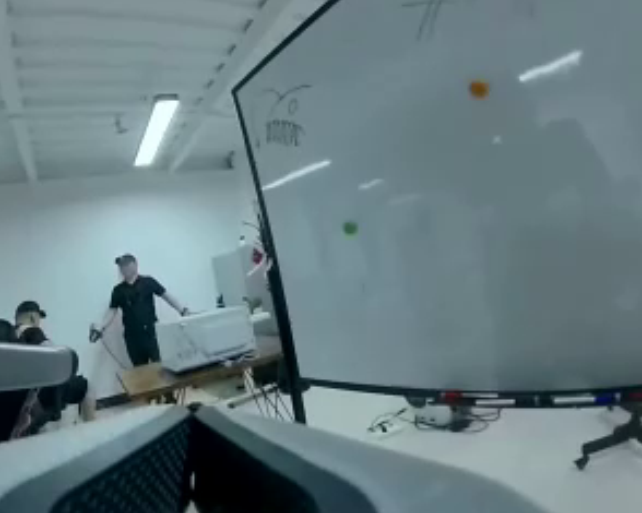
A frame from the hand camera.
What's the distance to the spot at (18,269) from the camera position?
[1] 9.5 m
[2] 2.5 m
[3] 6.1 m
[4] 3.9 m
2
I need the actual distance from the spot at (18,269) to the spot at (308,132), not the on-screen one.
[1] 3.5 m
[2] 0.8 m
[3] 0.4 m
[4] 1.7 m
1
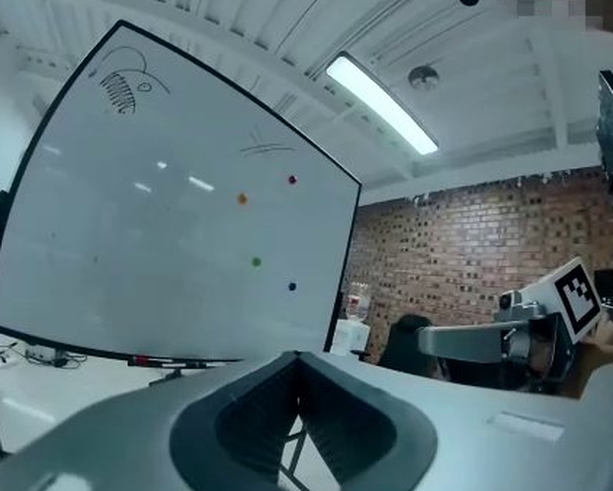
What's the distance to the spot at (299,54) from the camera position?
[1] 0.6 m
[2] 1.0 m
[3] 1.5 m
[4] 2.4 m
3
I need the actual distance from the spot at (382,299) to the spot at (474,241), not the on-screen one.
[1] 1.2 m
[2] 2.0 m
1
